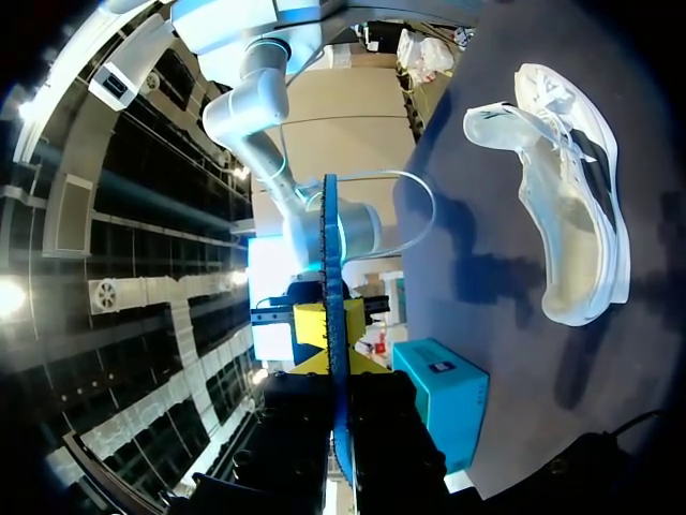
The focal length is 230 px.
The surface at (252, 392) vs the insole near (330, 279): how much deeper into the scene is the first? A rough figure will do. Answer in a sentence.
With the insole near (330, 279) set to zero depth, the surface at (252, 392) sits at 6.5 meters.
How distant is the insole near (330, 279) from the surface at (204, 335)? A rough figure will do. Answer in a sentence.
Taking depth into account, the surface at (204, 335) and the insole near (330, 279) are 6.0 meters apart.
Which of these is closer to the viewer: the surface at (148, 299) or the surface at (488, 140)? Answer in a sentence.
Between the surface at (148, 299) and the surface at (488, 140), the lens is nearest to the surface at (488, 140).
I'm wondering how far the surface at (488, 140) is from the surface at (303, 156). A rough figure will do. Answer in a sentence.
The surface at (303, 156) and the surface at (488, 140) sit about 2.3 meters from each other.
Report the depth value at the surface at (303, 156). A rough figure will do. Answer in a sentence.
The distance from the camera to the surface at (303, 156) is 2.2 meters.
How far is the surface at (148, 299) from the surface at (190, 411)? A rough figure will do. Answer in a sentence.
The straight-line distance between the surface at (148, 299) and the surface at (190, 411) is 2.8 meters.
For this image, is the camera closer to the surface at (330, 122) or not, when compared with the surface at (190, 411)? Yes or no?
yes
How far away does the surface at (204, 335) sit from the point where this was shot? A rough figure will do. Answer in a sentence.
From where the picture was taken, the surface at (204, 335) is about 4.7 meters away.
